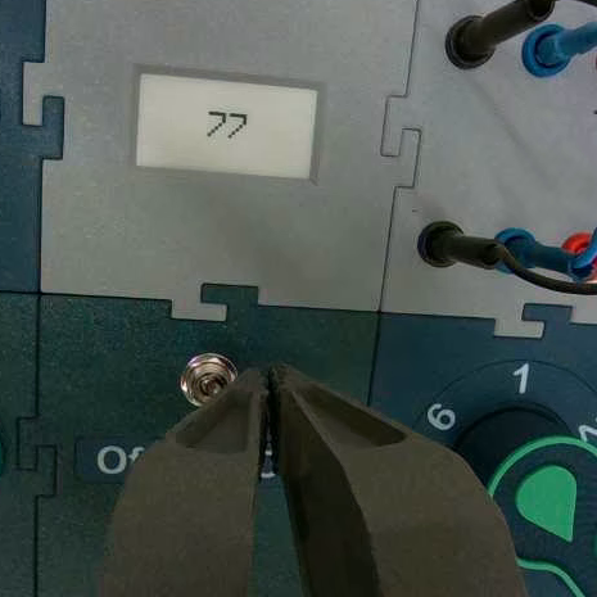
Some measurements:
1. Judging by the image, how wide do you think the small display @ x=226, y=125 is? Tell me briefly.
That'd be about 1.0 in.
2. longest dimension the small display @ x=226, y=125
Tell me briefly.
close to 1.9 in
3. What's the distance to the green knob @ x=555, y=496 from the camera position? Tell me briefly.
The camera is 6.1 in from the green knob @ x=555, y=496.
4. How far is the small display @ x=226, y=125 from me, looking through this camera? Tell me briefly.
That's 5.9 in.
